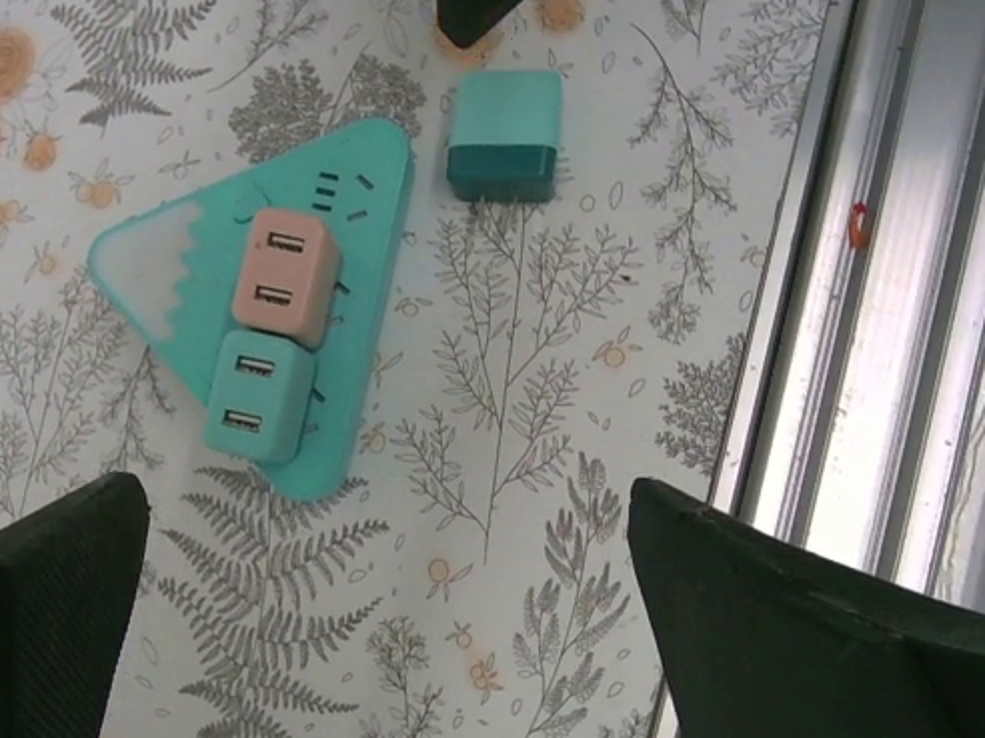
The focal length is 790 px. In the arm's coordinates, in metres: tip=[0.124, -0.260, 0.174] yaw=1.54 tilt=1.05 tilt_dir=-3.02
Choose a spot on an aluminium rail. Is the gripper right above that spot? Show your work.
Aluminium rail: pixel (905, 313)
Spot straight below the gripper: (497, 507)
Gap right in the picture ≈ 0.148 m
Gap up in the picture ≈ 0.068 m
Picture right, in the arm's axes = (cos(yaw), sin(yaw)) = (cos(1.54), sin(1.54)) = (0.031, 1.000)
Picture up, in the arm's axes = (-sin(yaw), cos(yaw)) = (-1.000, 0.031)
Move = gap right × picture right + gap up × picture up = 0.148 × (0.031, 1.000) + 0.068 × (-1.000, 0.031) = (-0.063, 0.150) m
Target = tip + move = (0.124, -0.260) + (-0.063, 0.150) = (0.061, -0.110) m
Distance to move = √((-0.063)² + 0.150²) = 0.163 m
Lined up (within 0.02 m)? 0.163 ≥ 0.02, so no
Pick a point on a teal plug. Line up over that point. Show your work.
Teal plug: pixel (255, 391)
Spot straight below the gripper: (497, 507)
Gap right in the picture ≈ -0.066 m
Gap up in the picture ≈ 0.036 m
Picture right, in the arm's axes = (cos(yaw), sin(yaw)) = (cos(1.54), sin(1.54)) = (0.031, 1.000)
Picture up, in the arm's axes = (-sin(yaw), cos(yaw)) = (-1.000, 0.031)
Move = gap right × picture right + gap up × picture up = -0.066 × (0.031, 1.000) + 0.036 × (-1.000, 0.031) = (-0.038, -0.065) m
Target = tip + move = (0.124, -0.260) + (-0.038, -0.065) = (0.086, -0.325) m
Distance to move = √((-0.038)² + (-0.065)²) = 0.075 m
Lined up already (within 0.02 m)? 0.075 ≥ 0.02, so no
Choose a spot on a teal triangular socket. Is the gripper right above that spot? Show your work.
Teal triangular socket: pixel (357, 215)
Spot straight below the gripper: (497, 507)
Gap right in the picture ≈ -0.045 m
Gap up in the picture ≈ 0.111 m
Picture right, in the arm's axes = (cos(yaw), sin(yaw)) = (cos(1.54), sin(1.54)) = (0.031, 1.000)
Picture up, in the arm's axes = (-sin(yaw), cos(yaw)) = (-1.000, 0.031)
Move = gap right × picture right + gap up × picture up = -0.045 × (0.031, 1.000) + 0.111 × (-1.000, 0.031) = (-0.112, -0.042) m
Target = tip + move = (0.124, -0.260) + (-0.112, -0.042) = (0.012, -0.302) m
Distance to move = √((-0.112)² + (-0.042)²) = 0.120 m
Lined up (within 0.02 m)? 0.120 ≥ 0.02, so no
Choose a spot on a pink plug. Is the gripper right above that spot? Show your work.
Pink plug: pixel (283, 277)
Spot straight below the gripper: (497, 507)
Gap right in the picture ≈ -0.057 m
Gap up in the picture ≈ 0.073 m
Picture right, in the arm's axes = (cos(yaw), sin(yaw)) = (cos(1.54), sin(1.54)) = (0.031, 1.000)
Picture up, in the arm's axes = (-sin(yaw), cos(yaw)) = (-1.000, 0.031)
Move = gap right × picture right + gap up × picture up = -0.057 × (0.031, 1.000) + 0.073 × (-1.000, 0.031) = (-0.075, -0.055) m
Target = tip + move = (0.124, -0.260) + (-0.075, -0.055) = (0.049, -0.315) m
Distance to move = √((-0.075)² + (-0.055)²) = 0.093 m
Lined up (within 0.02 m)? 0.093 ≥ 0.02, so no
